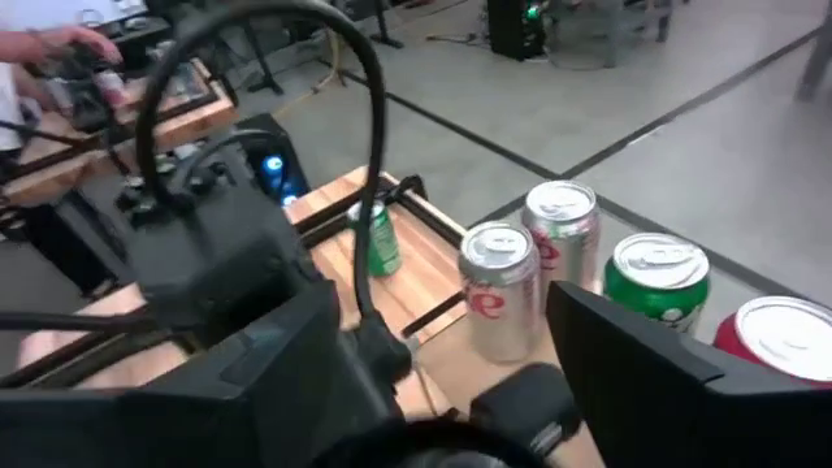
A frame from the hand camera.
In this frame rotated by 180 degrees, is the red can near (775, 333) to the right or left of the silver can near (498, 255)? Return JSON.

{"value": "left"}

Imagine looking back at the camera from the far side of the scene. Would the silver can near (498, 255) be on your left or right compared to the red can near (775, 333)? Return JSON.

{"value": "right"}

